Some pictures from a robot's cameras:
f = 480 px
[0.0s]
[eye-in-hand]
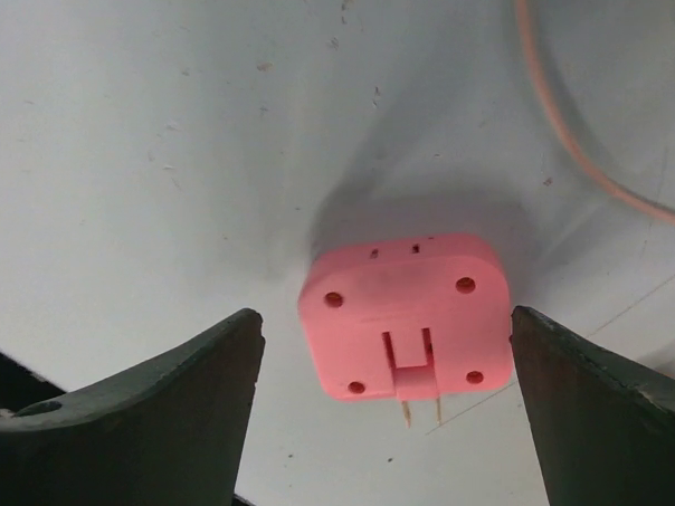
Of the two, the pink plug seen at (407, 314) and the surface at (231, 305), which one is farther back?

The surface at (231, 305).

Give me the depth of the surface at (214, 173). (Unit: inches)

6.0 inches.

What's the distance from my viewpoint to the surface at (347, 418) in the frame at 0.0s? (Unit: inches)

7.6 inches.

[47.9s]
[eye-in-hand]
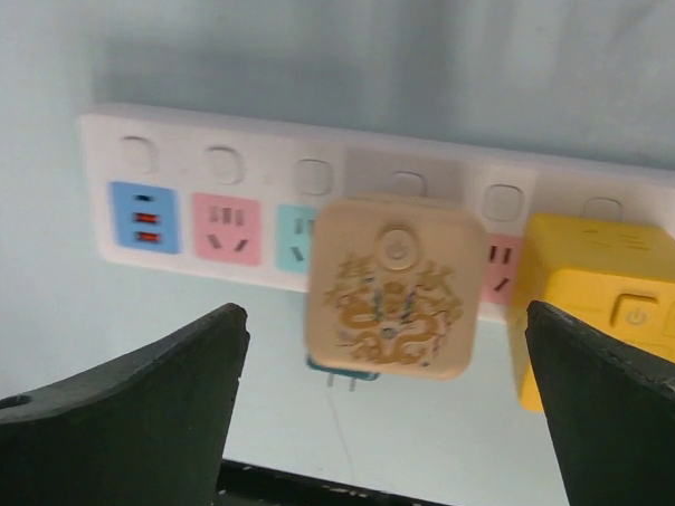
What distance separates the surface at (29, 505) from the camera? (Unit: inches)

2.6 inches.

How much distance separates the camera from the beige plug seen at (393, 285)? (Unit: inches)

6.1 inches.

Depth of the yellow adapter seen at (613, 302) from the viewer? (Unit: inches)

5.8 inches.

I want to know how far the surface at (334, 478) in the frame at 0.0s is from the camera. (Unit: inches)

8.4 inches.

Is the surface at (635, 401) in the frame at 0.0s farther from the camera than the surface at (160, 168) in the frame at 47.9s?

No.

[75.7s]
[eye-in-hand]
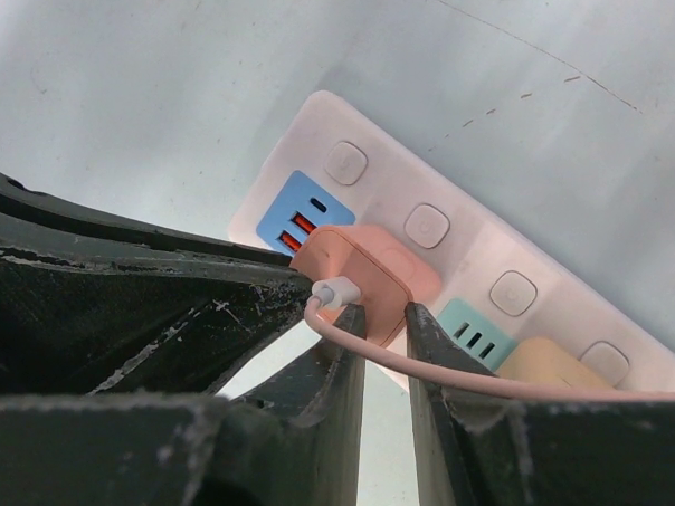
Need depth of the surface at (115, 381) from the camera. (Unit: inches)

5.0 inches.

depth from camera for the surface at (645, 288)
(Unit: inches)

7.4 inches.

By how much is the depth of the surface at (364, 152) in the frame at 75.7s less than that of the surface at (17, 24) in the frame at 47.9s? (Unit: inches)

2.4 inches.

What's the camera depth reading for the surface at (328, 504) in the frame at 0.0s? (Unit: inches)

8.7 inches.

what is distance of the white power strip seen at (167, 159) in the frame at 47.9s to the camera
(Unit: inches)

9.0 inches.

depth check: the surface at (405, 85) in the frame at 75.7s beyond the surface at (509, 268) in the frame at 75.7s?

Yes.

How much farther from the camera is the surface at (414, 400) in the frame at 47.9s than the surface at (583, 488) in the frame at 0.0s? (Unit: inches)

7.8 inches.

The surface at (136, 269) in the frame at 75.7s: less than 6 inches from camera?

Yes.

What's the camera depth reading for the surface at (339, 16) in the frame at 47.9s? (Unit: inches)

8.6 inches.

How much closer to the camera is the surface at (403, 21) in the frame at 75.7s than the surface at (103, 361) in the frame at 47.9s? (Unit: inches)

4.5 inches.

